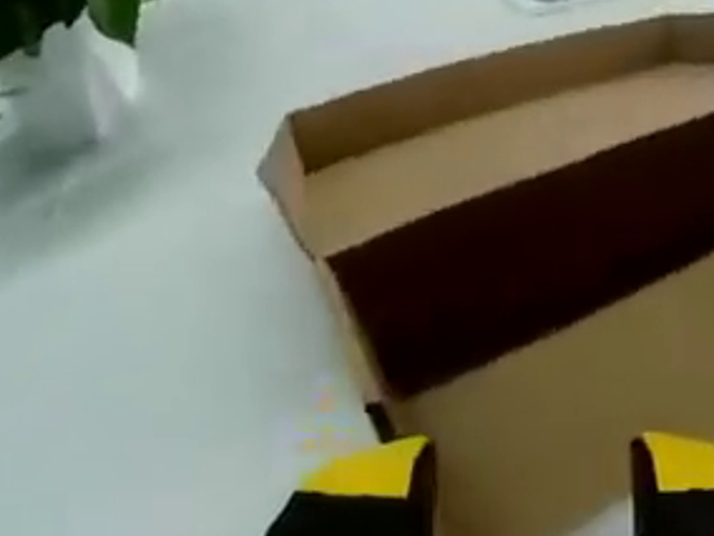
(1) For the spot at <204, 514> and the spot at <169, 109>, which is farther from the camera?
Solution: spot at <169, 109>
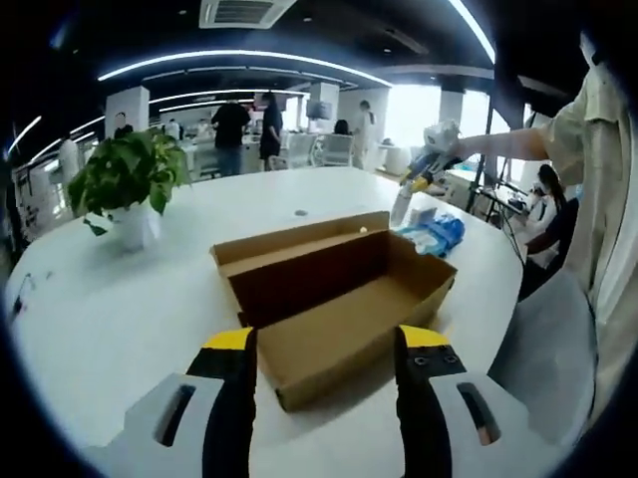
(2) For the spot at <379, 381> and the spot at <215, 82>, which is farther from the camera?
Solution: spot at <215, 82>
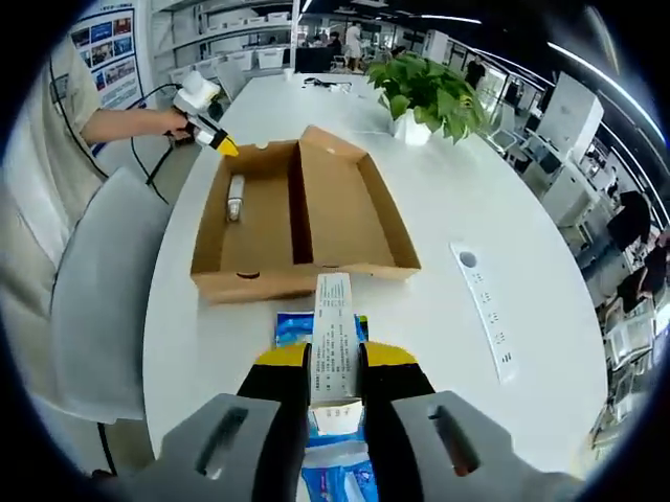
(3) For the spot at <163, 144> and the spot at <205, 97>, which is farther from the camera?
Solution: spot at <163, 144>
